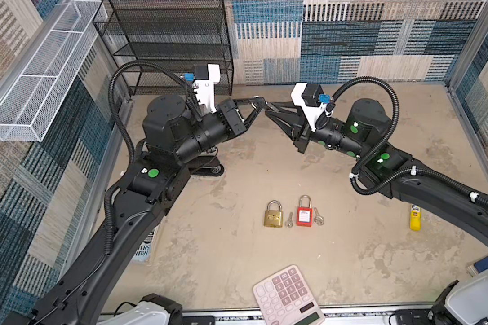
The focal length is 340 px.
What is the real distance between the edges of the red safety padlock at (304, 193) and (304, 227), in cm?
9.3
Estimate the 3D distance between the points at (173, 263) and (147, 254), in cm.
6.8
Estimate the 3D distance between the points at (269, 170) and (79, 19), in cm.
67.9
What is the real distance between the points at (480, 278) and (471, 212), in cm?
16.2
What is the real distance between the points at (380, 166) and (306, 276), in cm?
39.1
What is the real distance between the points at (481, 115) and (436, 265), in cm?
54.9
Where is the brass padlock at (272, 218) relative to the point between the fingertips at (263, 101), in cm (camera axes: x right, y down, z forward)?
1.6, 29.7, 24.2
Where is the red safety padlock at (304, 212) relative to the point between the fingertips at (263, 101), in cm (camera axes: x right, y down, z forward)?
10.0, 28.2, 24.7
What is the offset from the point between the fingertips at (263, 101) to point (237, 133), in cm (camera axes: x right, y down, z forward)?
-4.0, 5.9, -8.3
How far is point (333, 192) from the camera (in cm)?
97.4
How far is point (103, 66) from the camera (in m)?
1.127
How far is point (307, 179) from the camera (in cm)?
100.0
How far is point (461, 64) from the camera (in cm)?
120.6
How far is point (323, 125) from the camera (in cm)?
63.2
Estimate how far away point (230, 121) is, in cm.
57.7
